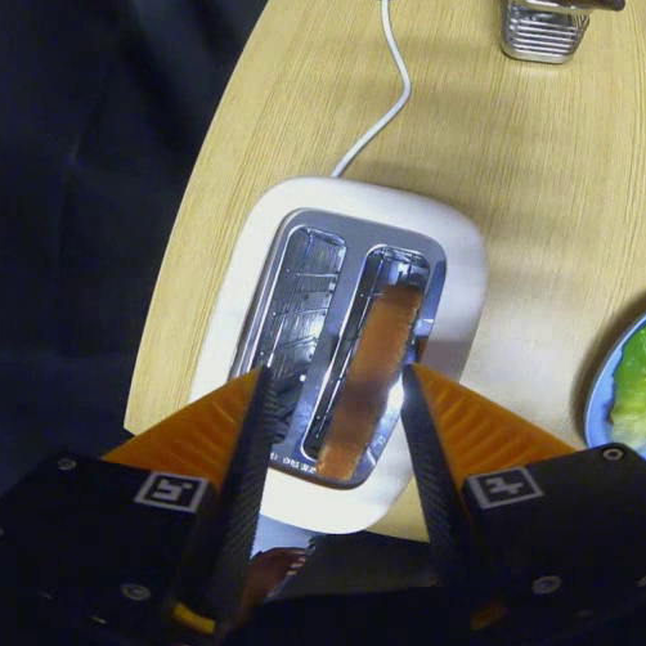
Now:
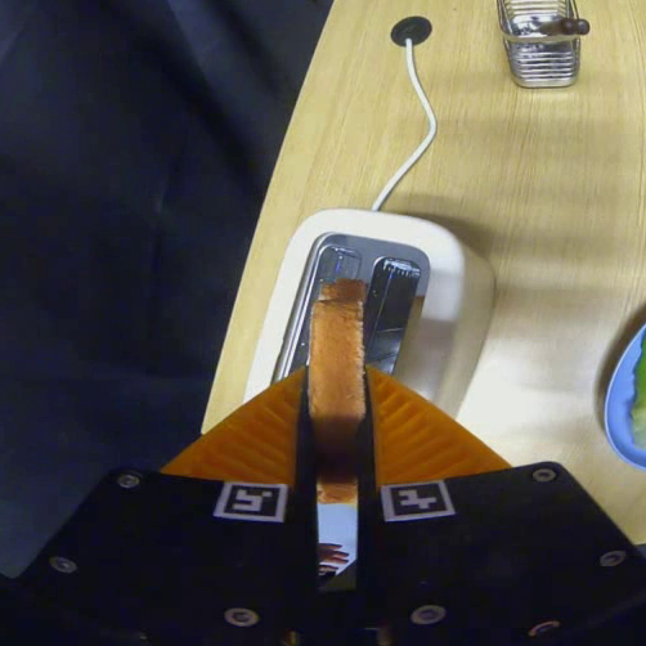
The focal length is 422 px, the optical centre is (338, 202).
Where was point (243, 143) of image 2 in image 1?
[174, 92]
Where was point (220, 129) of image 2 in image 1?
[147, 78]
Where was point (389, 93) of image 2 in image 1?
[355, 48]
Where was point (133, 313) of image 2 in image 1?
[41, 284]
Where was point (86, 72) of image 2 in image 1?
[13, 5]
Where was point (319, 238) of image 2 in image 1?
[289, 214]
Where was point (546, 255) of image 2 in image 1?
[527, 243]
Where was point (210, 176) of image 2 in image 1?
[131, 130]
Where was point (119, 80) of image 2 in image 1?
[46, 16]
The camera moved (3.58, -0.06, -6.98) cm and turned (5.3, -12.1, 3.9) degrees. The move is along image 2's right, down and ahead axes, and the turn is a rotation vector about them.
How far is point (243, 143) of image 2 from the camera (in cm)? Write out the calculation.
In image 1: (174, 92)
Lens distortion: too large to triangulate
Depth ≈ 93.2 cm
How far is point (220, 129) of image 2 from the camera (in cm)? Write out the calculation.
In image 1: (147, 78)
Lens distortion: too large to triangulate
Depth ≈ 88.9 cm
